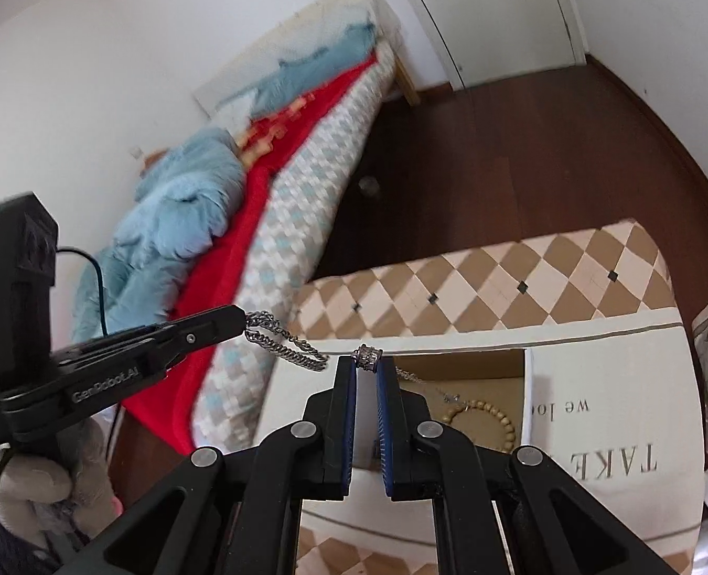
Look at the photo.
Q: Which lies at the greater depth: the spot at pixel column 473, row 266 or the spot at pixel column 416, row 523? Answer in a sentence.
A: Looking at the spot at pixel column 473, row 266 and the spot at pixel column 416, row 523, the one further back is the spot at pixel column 473, row 266.
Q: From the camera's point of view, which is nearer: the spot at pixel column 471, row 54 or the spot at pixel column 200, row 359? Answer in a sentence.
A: Looking at the spot at pixel column 471, row 54 and the spot at pixel column 200, row 359, the camera sits closer to the spot at pixel column 200, row 359.
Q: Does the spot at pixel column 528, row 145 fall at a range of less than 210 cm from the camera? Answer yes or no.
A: Yes
